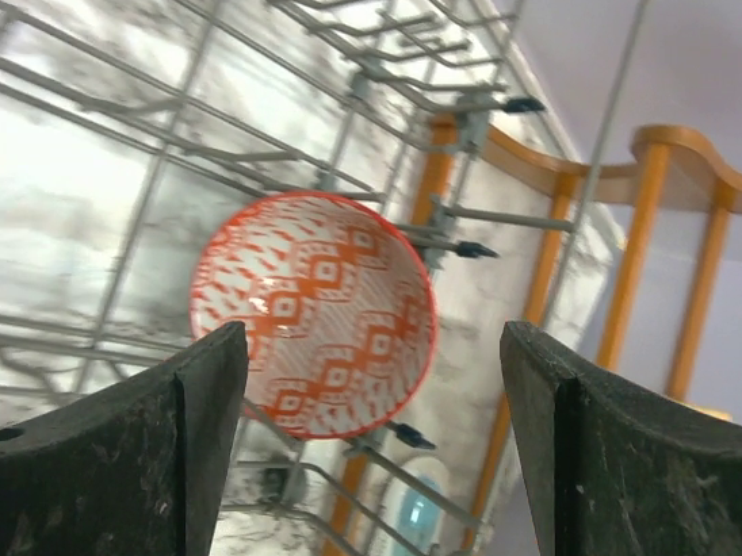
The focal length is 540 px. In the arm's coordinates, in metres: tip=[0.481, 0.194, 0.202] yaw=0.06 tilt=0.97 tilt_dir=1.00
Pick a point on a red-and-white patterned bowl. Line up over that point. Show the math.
Red-and-white patterned bowl: at (329, 290)
Where the gripper would land: (192, 272)
Gap right in the image ≈ 0.070 m
Gap up in the image ≈ -0.016 m
Image right, in the arm's axes = (cos(yaw), sin(yaw)) = (cos(0.06), sin(0.06)) = (0.998, 0.060)
Image up, in the arm's axes = (-sin(yaw), cos(yaw)) = (-0.060, 0.998)
Move = gap right × image right + gap up × image up = 0.070 × (0.998, 0.060) + (-0.016) × (-0.060, 0.998) = (0.071, -0.012) m
Goal = tip + move = (0.481, 0.194) + (0.071, -0.012) = (0.552, 0.182) m
Distance to move = √(0.071² + (-0.012)²) = 0.072 m
Lined up before moving (within 0.02 m)? 0.072 ≥ 0.02, so no
